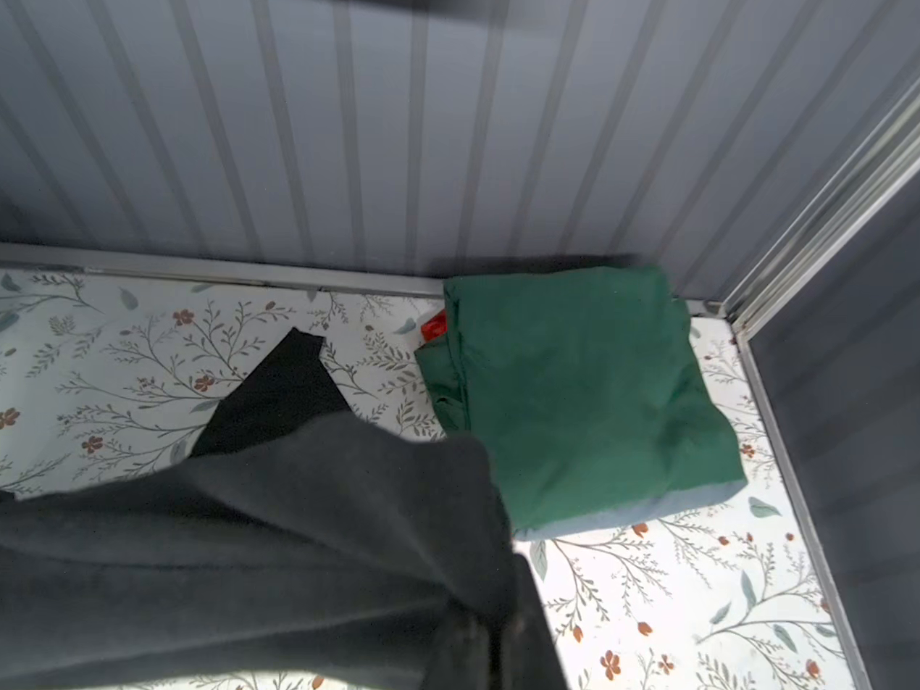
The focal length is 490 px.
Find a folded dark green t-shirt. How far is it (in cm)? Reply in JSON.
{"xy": [579, 391], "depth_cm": 40.9}
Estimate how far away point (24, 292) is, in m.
0.468
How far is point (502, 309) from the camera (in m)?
0.445
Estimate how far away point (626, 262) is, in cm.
57.5
